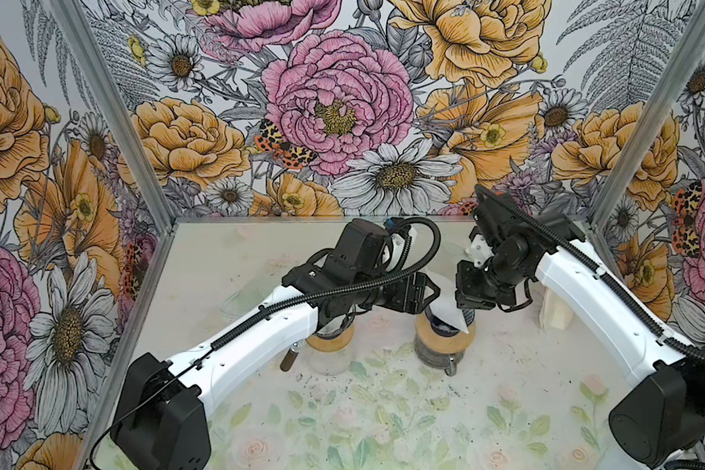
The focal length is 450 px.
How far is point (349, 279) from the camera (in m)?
0.62
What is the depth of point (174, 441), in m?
0.44
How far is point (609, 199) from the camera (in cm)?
121.0
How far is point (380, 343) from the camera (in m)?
0.99
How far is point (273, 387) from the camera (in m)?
0.94
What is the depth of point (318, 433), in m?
0.87
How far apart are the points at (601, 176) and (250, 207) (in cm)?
93.7
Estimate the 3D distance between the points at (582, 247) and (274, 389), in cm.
65.4
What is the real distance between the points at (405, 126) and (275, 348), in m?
0.70
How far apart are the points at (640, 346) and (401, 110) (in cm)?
73.5
